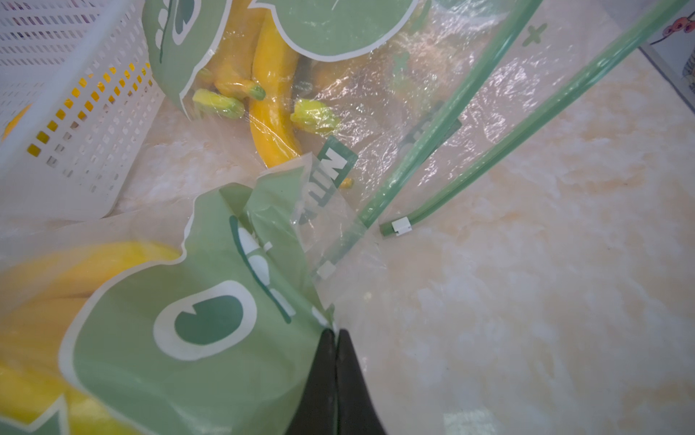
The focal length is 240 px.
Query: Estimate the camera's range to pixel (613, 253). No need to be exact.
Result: around 20 cm
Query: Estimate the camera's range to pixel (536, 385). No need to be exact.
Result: around 17 cm
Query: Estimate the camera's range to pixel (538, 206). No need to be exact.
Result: around 22 cm
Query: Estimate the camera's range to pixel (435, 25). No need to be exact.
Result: around 16 cm
